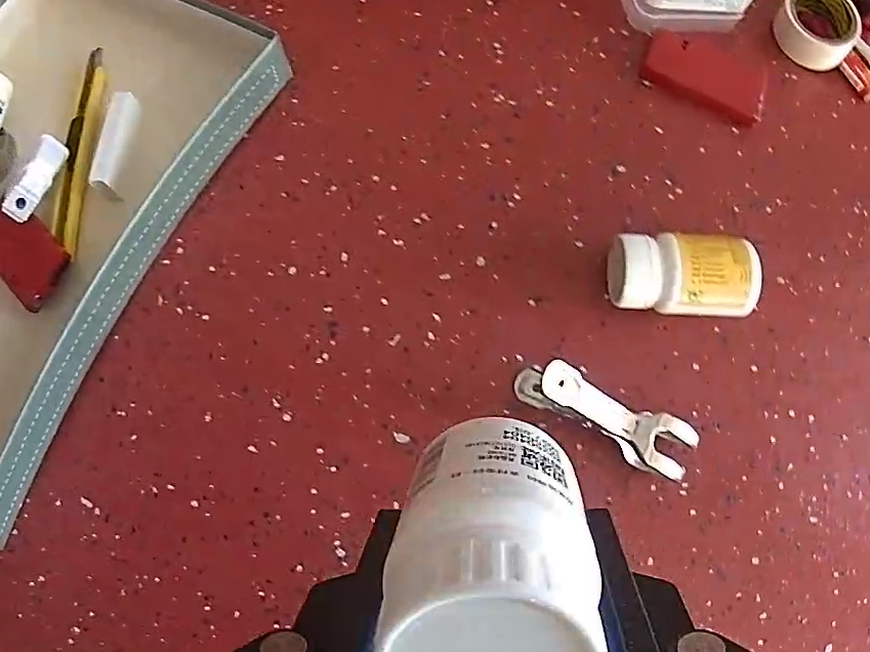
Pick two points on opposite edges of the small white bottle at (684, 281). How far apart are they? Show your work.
Physical size ~ 3.4 cm
Endpoints: (683, 313), (686, 233)
Apparent size = sqrt((686 - 683)**2 + (313 - 233)**2) = 80 px
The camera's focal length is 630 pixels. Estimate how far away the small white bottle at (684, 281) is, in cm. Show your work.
Depth = focal length * physical size / apparent size = 630 * 3.4 / 80 = 26.8 cm
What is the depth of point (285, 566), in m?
0.254
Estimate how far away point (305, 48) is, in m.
0.292
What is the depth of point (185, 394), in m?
0.261
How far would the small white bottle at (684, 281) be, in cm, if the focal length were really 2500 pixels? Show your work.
Depth = focal length * physical size / apparent size = 2500 * 3.4 / 80 = 106.2 cm
